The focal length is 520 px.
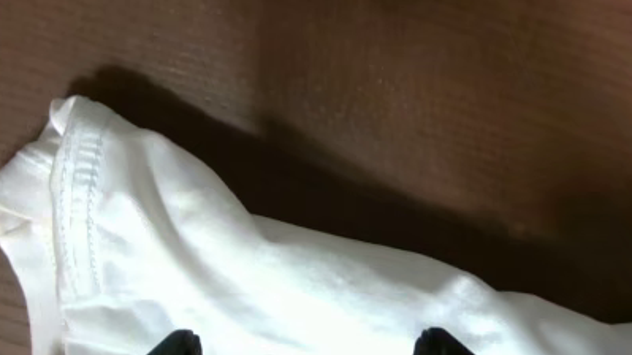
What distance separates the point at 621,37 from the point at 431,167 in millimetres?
78

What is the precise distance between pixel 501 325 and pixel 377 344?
0.044m

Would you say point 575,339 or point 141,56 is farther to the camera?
point 575,339

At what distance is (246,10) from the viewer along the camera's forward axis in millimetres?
165

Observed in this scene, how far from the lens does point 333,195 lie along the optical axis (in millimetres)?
183

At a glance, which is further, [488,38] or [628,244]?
[628,244]

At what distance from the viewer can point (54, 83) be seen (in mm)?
166

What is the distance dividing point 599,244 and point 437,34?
102 millimetres

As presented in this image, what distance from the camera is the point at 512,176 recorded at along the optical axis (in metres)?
0.186

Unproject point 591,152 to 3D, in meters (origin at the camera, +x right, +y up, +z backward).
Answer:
(0.100, 0.009, -0.186)

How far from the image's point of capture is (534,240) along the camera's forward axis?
19.3 centimetres

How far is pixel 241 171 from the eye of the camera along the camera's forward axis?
0.178m

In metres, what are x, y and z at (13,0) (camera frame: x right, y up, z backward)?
(-0.095, 0.056, -0.159)

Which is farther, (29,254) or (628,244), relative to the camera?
(628,244)

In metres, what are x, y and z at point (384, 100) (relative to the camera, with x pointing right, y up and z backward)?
(0.023, 0.026, -0.176)

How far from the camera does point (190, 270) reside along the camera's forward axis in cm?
17.0

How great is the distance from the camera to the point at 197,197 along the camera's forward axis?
0.162 metres

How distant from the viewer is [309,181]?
18.1 cm

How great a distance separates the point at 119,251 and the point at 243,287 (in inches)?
1.67

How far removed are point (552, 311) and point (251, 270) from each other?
110mm
